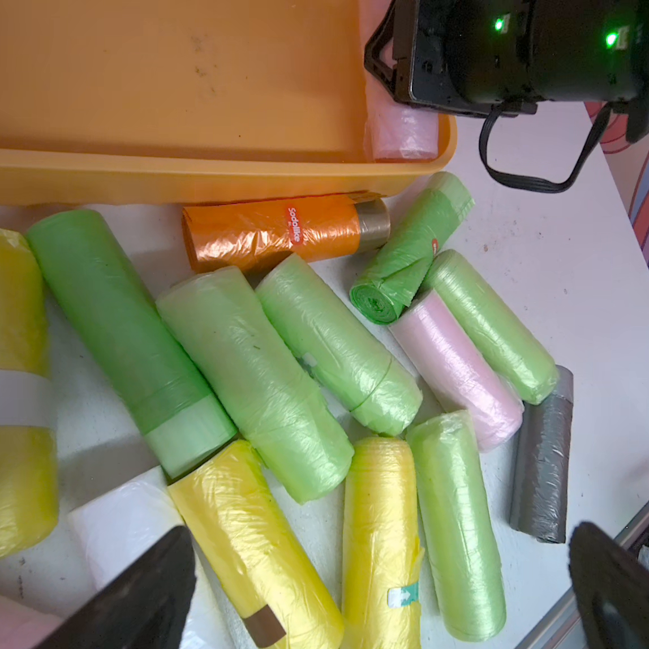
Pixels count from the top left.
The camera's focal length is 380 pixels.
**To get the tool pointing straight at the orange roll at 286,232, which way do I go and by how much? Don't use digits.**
Six centimetres to the left and three centimetres up

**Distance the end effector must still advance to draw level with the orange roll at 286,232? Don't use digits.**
Twenty centimetres

